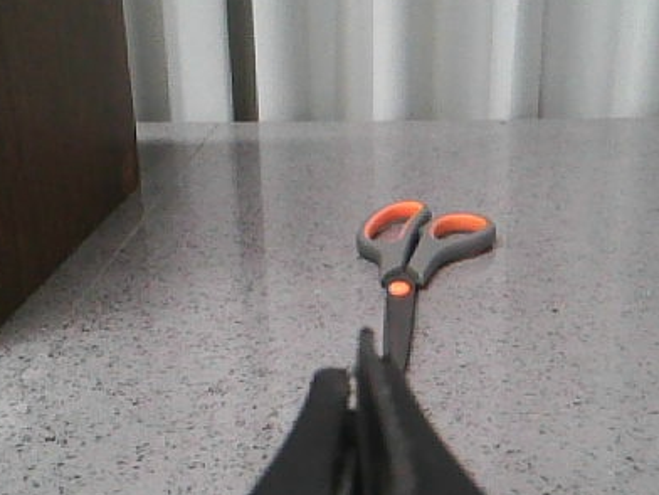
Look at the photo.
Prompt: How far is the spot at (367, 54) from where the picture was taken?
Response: I'd say 0.754 m.

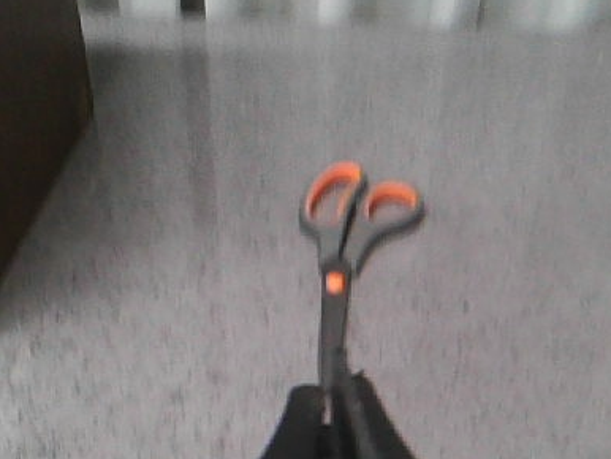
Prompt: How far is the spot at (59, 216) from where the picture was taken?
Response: I'd say 0.495 m.

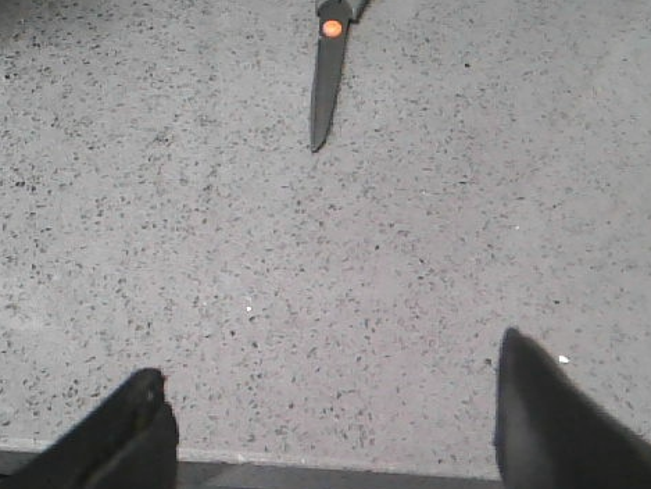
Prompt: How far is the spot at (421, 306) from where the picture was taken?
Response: I'd say 0.290 m.

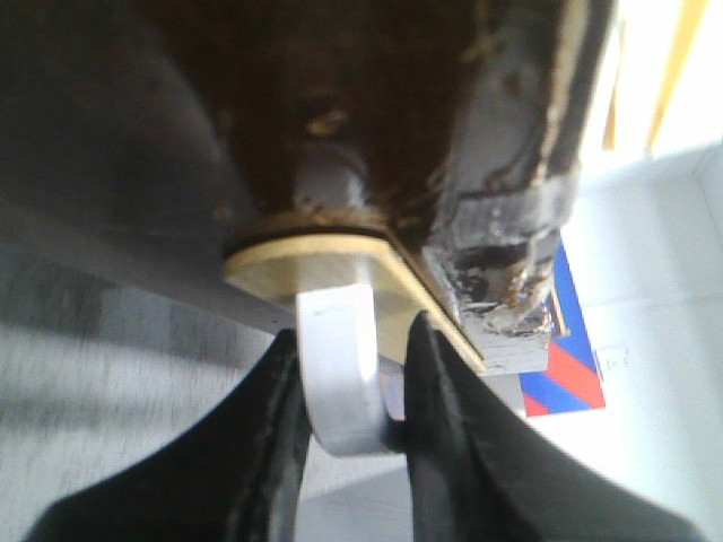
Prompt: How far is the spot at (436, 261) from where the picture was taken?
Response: I'd say 0.115 m.

